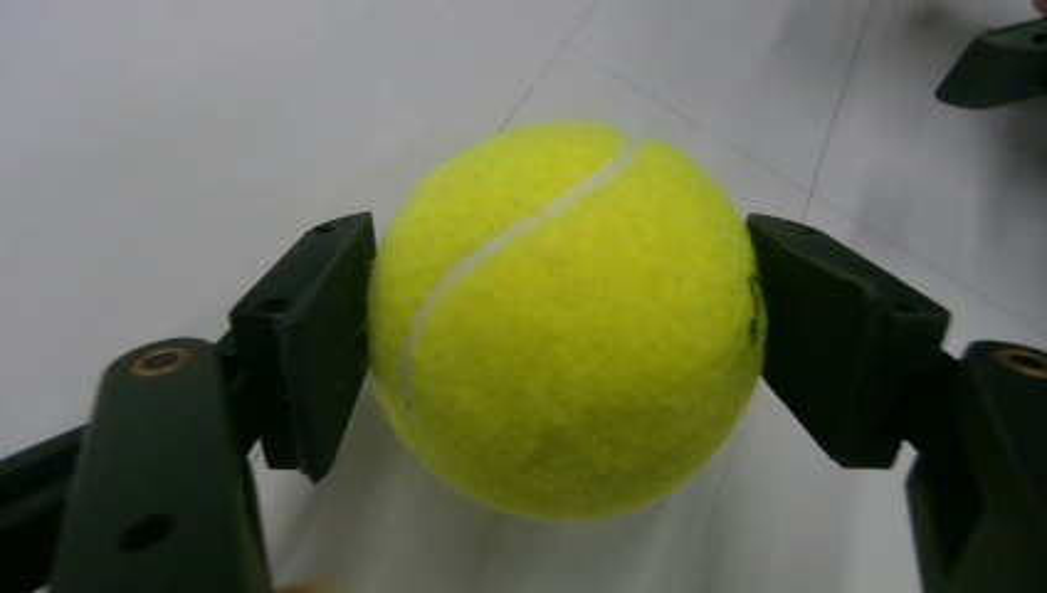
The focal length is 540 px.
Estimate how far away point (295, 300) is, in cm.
7.5
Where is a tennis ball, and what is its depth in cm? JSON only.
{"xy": [564, 319], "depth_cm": 6.7}
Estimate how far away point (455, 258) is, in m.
0.073
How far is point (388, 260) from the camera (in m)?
0.081
